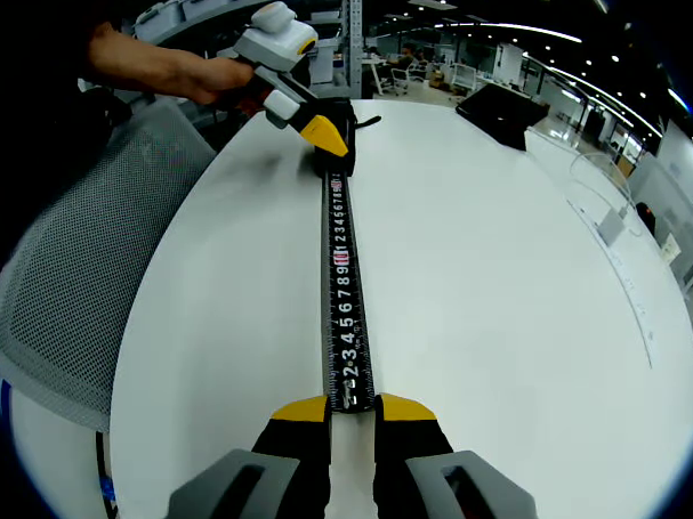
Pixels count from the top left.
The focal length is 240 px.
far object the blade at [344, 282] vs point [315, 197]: point [315, 197]
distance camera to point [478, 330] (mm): 146
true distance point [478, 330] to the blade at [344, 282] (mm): 101
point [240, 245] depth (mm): 201
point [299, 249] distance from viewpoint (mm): 196
